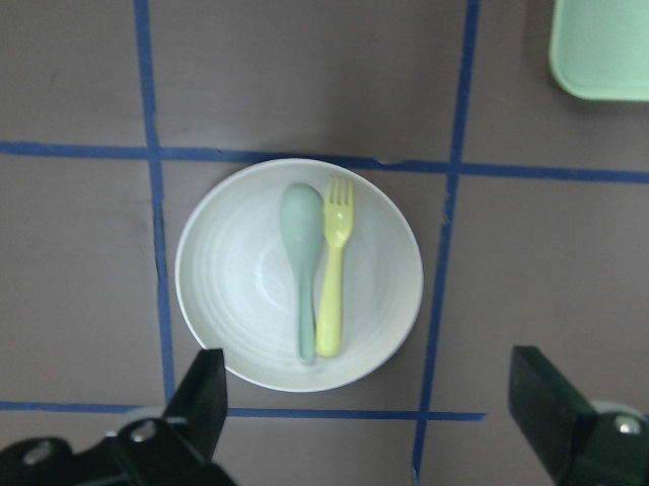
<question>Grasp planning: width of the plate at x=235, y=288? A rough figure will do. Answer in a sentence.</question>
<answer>That'd be about 20 centimeters.</answer>
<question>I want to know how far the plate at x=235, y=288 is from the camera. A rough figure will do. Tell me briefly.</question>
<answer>Close to 40 centimeters.</answer>
